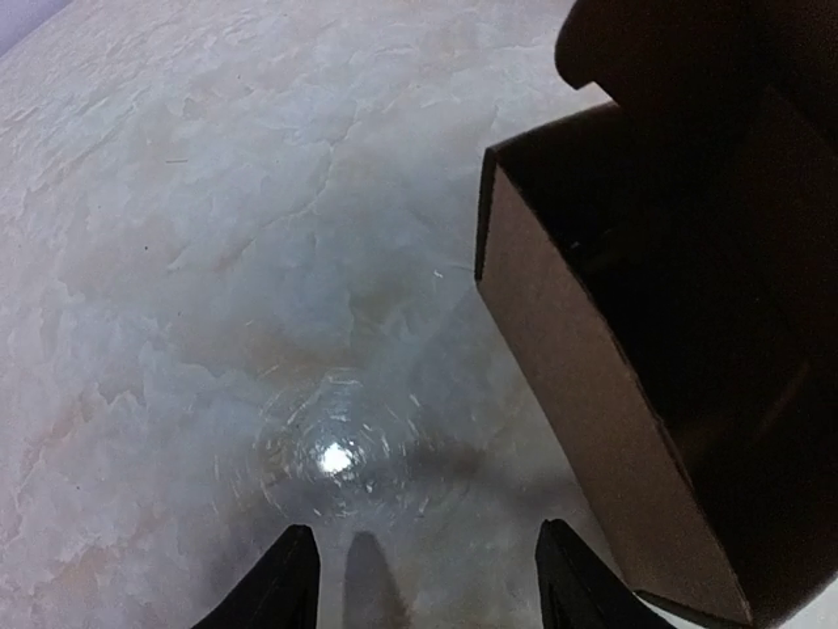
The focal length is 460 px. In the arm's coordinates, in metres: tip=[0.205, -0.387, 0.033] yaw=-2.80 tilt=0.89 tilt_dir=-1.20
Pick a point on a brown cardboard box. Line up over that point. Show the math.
Brown cardboard box: pixel (659, 226)
Spot straight below the gripper: (430, 538)
Gap right in the image ≈ 0.085 m
Gap up in the image ≈ 0.097 m
Image right, in the arm's axes = (cos(yaw), sin(yaw)) = (cos(-2.80), sin(-2.80)) = (-0.942, -0.335)
Image up, in the arm's axes = (-sin(yaw), cos(yaw)) = (0.335, -0.942)
Move = gap right × image right + gap up × image up = 0.085 × (-0.942, -0.335) + 0.097 × (0.335, -0.942) = (-0.048, -0.120) m
Goal = tip + move = (0.205, -0.387) + (-0.048, -0.120) = (0.157, -0.507) m
Length of the move = √((-0.048)² + (-0.120)²) = 0.129 m
Lined up before moving (within 0.02 m)? 0.129 ≥ 0.02, so no
